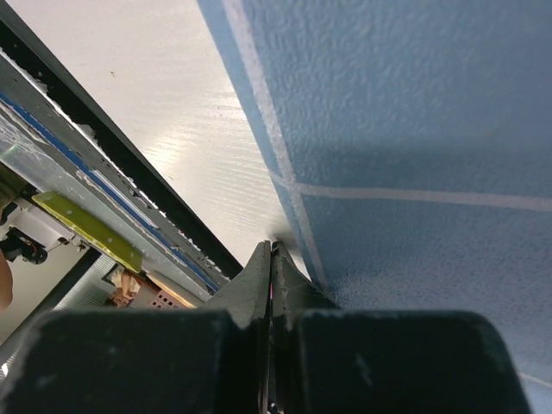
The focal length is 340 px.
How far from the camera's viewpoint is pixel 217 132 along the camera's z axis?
0.333ft

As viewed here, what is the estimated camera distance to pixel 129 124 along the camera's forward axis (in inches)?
5.34

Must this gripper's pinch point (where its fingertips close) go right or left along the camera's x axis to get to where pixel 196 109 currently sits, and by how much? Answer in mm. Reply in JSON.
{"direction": "left", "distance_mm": 21}

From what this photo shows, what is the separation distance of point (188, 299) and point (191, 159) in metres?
0.529

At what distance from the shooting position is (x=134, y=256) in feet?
1.673

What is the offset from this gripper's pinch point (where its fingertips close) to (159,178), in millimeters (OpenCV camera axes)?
(-69, -35, 55)

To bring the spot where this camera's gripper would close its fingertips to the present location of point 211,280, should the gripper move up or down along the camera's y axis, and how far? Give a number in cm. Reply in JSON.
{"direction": "down", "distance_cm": 5.6}

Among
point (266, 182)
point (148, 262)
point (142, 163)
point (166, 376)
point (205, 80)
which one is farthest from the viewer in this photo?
point (148, 262)

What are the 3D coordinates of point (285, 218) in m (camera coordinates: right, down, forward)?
(0.003, 0.004, 0.127)

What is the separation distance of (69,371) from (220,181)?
0.343ft

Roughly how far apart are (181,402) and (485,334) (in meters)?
0.029

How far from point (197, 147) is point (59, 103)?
0.314 feet

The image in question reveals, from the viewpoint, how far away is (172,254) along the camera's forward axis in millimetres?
312

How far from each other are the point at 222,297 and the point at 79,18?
8.6 cm

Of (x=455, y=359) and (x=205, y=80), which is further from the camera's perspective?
(x=205, y=80)

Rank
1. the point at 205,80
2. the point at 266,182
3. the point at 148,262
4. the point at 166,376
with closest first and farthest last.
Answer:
the point at 166,376 < the point at 205,80 < the point at 266,182 < the point at 148,262

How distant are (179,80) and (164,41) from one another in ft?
0.039

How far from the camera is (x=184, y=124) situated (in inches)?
4.31

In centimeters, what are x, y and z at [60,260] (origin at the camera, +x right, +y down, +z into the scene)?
(-258.3, 62.3, 400.5)

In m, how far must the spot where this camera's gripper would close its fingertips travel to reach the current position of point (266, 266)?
0.038

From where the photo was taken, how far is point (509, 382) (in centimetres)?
3.0

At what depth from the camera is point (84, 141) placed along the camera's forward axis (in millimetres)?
184

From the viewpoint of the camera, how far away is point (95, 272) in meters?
3.816

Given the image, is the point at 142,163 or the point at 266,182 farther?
the point at 142,163

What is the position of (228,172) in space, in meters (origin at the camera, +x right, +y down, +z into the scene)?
(-0.017, -0.013, 0.121)

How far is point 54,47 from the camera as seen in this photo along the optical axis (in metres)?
0.116
